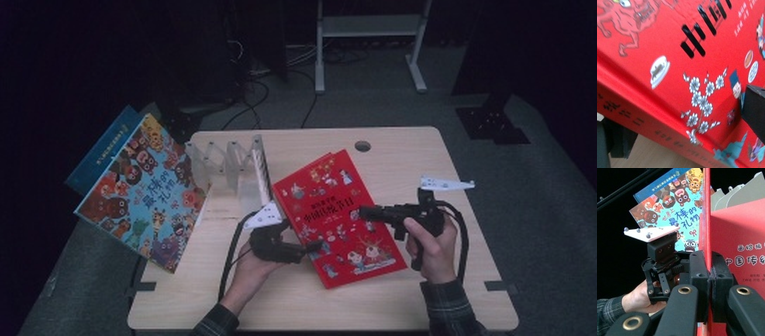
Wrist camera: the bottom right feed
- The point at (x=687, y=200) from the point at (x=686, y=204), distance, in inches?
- ~0.5 in
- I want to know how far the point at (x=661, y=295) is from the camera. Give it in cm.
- It's 23.2 cm away.
